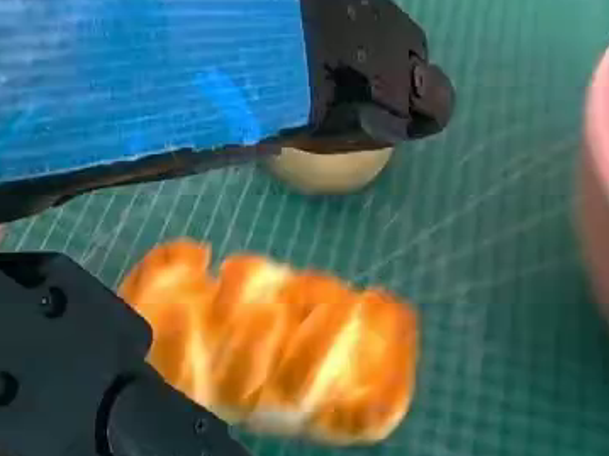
Camera-to-pixel <509, 455> range?
(a) 0.25 m (b) 0.06 m (c) 0.03 m (d) 0.12 m
Answer:
a
I want to know how far pixel <572, 226> is from pixel <389, 205>.
(a) 0.09 m (b) 0.19 m (c) 0.40 m
Answer:
a
Give me the depth of pixel <475, 436>.
(a) 0.25 m (b) 0.98 m (c) 1.93 m (d) 0.50 m
Answer:
a
Can you tell how far pixel <465, 139> is from the camera?
(a) 0.34 m (b) 0.24 m (c) 0.49 m
Answer:
a
What's the distance between pixel <475, 436> and pixel <465, 139>?
(a) 1.46 m (b) 0.15 m (c) 0.69 m (d) 0.33 m
Answer:
b
Estimate the camera's range to pixel <389, 205>.
(a) 0.17 m (b) 1.07 m (c) 0.58 m (d) 0.31 m
Answer:
d
